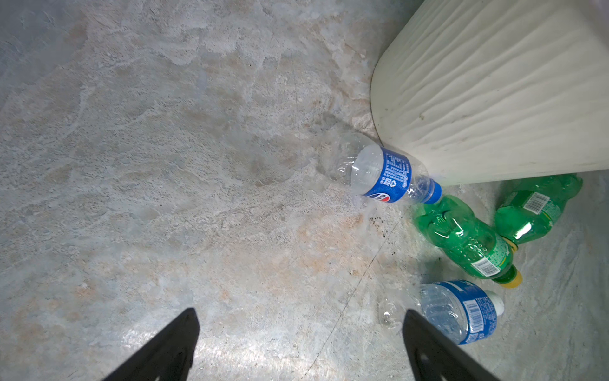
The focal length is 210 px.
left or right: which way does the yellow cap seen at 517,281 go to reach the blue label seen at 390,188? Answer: Left.
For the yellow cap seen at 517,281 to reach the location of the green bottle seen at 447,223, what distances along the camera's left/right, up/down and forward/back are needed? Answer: 11.4 cm to the left; 7.6 cm up; 2.9 cm back.
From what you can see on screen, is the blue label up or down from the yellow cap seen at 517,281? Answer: Up.
